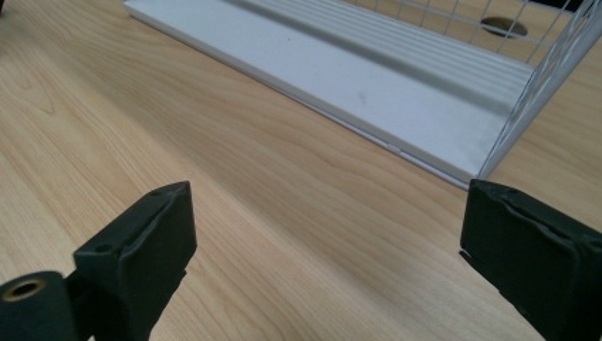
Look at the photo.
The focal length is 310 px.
<question>Depth reading at the surface at (340, 296)?</question>
<answer>~16cm</answer>
<question>What's the camera depth reading for the surface at (20, 64)?</question>
<answer>~29cm</answer>
<question>Please estimate how far the surface at (340, 296) lies from the surface at (20, 64).</question>
<answer>~35cm</answer>
<question>Tell me the distance between the camera and the surface at (36, 70).</question>
<answer>~28cm</answer>
